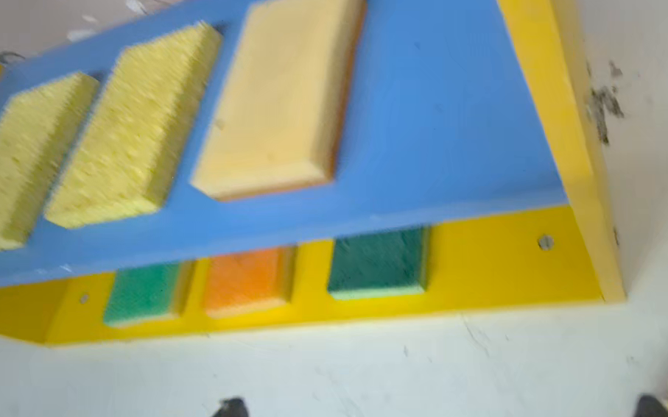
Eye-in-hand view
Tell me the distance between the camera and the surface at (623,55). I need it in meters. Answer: 0.329 meters
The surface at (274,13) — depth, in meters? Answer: 0.286 meters
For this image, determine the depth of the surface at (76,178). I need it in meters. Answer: 0.326 meters
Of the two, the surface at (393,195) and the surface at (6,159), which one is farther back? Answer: The surface at (6,159)
